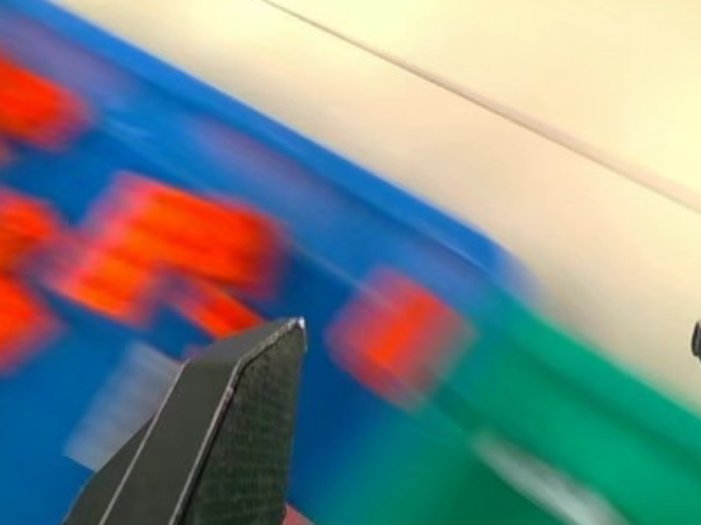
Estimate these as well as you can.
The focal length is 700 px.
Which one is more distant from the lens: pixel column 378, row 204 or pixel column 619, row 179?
Pixel column 619, row 179.
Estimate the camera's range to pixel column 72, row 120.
0.330 metres.
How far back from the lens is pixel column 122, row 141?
0.323 metres.
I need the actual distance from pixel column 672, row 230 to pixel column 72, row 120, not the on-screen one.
0.270 metres.
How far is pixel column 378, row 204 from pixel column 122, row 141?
0.143 metres.
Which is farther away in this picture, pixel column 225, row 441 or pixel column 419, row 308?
Pixel column 419, row 308.
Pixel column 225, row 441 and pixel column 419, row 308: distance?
0.174 metres.
